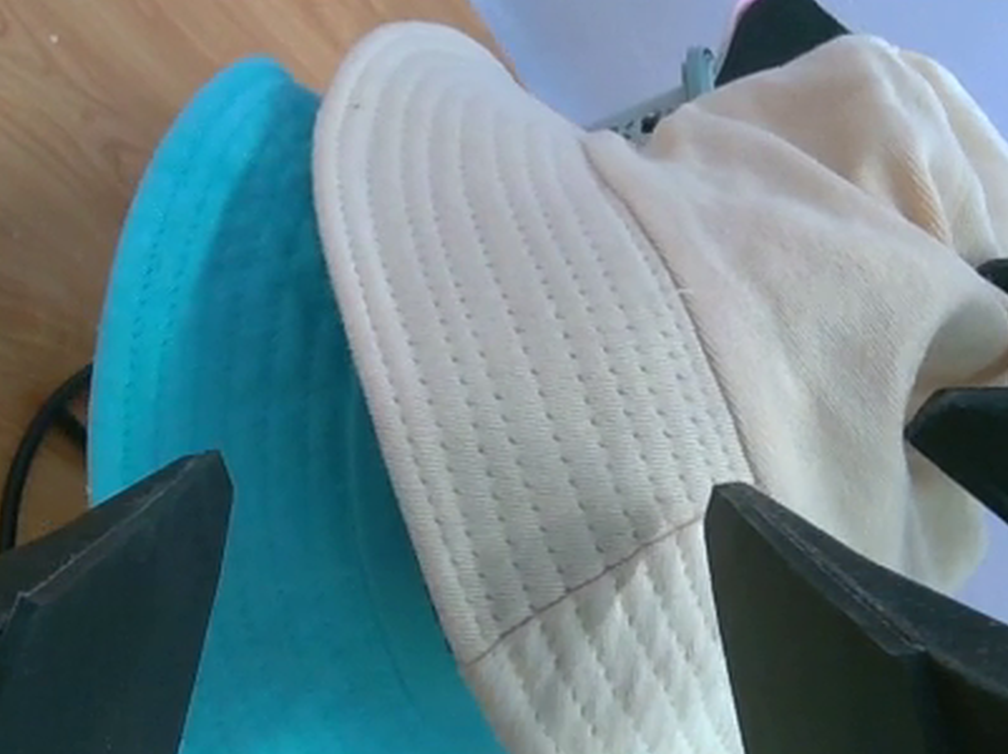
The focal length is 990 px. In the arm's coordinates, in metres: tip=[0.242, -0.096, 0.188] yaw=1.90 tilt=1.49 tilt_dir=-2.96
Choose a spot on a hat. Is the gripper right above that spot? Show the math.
Hat: at (602, 327)
Spot straight below the gripper: (393, 509)
Gap right in the image ≈ 0.015 m
Gap up in the image ≈ 0.034 m
Image right, in the arm's axes = (cos(yaw), sin(yaw)) = (cos(1.90), sin(1.90)) = (-0.323, 0.946)
Image up, in the arm's axes = (-sin(yaw), cos(yaw)) = (-0.946, -0.323)
Move = gap right × image right + gap up × image up = 0.015 × (-0.323, 0.946) + 0.034 × (-0.946, -0.323) = (-0.037, 0.003) m
Goal = tip + move = (0.242, -0.096) + (-0.037, 0.003) = (0.205, -0.093) m
Distance to move = √((-0.037)² + 0.003²) = 0.037 m
Lined up (within 0.02 m)? 0.037 ≥ 0.02, so no
